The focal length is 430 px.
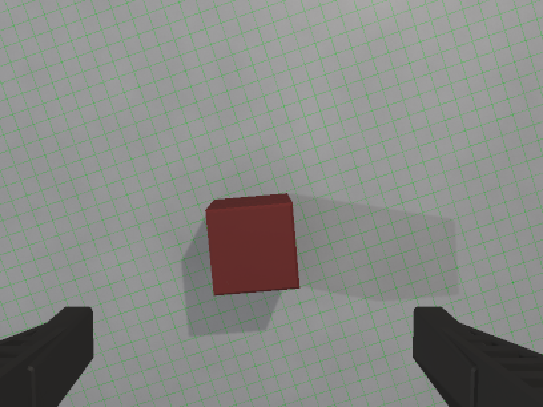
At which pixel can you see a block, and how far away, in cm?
[252, 244], 20.8 cm

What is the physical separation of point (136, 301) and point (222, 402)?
8.0cm

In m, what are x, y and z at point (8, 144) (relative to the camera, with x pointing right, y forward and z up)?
(-0.152, 0.240, 0.034)

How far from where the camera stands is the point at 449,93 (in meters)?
0.242

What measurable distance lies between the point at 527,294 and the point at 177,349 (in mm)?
207

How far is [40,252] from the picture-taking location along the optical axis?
0.818ft

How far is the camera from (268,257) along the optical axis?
20.9cm

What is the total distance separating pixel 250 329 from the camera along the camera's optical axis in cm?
25.9

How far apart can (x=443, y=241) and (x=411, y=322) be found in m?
0.051

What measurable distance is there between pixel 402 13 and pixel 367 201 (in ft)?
0.352

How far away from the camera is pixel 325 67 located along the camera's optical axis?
9.38 inches

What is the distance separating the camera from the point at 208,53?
235mm

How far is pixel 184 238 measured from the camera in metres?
0.250

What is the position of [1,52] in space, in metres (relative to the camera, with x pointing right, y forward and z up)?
(-0.154, 0.232, 0.086)

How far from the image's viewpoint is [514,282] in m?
0.259
